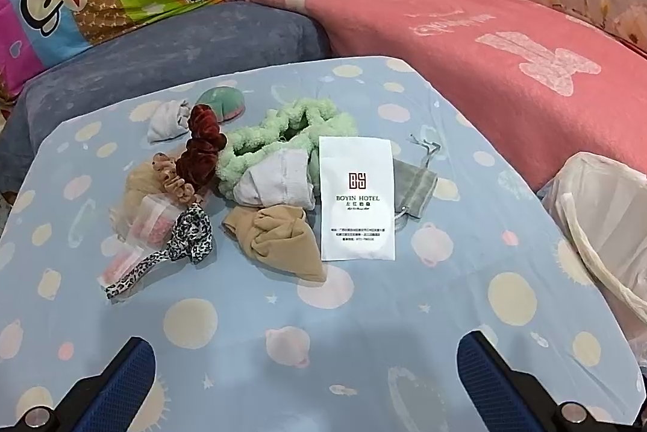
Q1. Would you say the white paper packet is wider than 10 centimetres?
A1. nope

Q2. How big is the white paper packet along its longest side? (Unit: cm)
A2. 11.1 centimetres

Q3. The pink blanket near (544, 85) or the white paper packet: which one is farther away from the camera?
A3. the pink blanket

